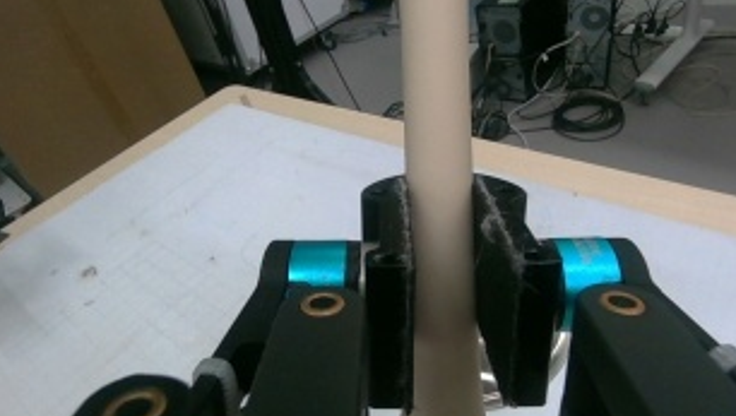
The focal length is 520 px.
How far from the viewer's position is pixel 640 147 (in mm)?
1516

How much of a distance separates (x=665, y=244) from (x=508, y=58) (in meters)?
1.49

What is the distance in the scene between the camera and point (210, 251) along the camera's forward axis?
0.58 metres

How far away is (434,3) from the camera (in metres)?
0.10

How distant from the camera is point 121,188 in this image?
741 millimetres

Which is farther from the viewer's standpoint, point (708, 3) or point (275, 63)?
point (708, 3)

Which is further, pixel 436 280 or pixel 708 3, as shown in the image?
pixel 708 3

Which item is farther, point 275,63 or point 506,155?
point 275,63

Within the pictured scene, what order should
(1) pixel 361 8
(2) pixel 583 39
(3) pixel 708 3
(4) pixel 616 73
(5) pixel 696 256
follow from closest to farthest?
(5) pixel 696 256 < (2) pixel 583 39 < (4) pixel 616 73 < (3) pixel 708 3 < (1) pixel 361 8

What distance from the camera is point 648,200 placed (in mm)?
484

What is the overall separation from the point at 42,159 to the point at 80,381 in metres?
1.74

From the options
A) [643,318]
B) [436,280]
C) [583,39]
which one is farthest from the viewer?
[583,39]

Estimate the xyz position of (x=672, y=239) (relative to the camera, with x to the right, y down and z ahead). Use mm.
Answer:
(259, 27, 436)

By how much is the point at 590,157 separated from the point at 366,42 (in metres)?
1.48

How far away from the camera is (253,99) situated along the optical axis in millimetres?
888

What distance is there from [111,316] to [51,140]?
1666 millimetres

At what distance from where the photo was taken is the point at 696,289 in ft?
1.29

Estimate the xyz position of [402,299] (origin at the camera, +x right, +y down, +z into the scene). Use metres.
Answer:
(0.005, 0.014, 0.078)

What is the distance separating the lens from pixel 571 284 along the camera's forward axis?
0.08 meters

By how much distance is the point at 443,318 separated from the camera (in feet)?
0.35

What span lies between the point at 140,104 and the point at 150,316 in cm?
173.6

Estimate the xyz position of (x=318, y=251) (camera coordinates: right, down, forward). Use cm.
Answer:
(-0.8, 0.7, 8.7)
